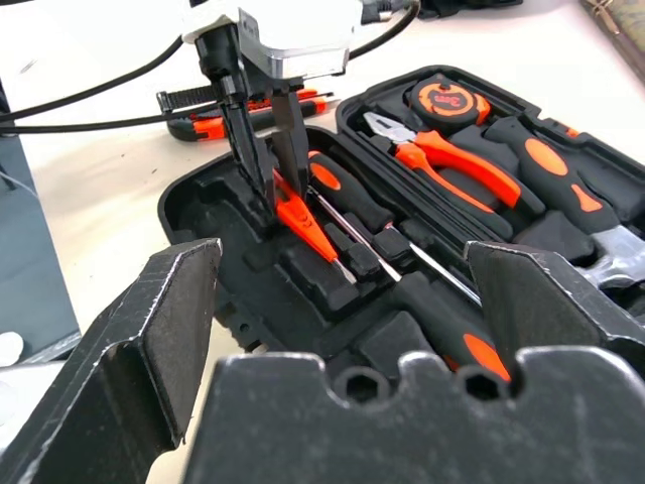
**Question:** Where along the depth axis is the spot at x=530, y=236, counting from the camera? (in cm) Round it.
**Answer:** 24 cm

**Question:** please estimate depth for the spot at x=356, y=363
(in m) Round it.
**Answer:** 0.20 m

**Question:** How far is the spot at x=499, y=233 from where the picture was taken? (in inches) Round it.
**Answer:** 10 in

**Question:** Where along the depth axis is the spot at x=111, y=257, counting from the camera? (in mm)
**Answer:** 264 mm

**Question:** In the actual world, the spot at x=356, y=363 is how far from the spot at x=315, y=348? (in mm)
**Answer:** 25 mm

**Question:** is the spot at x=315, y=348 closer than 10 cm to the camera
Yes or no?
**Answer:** No

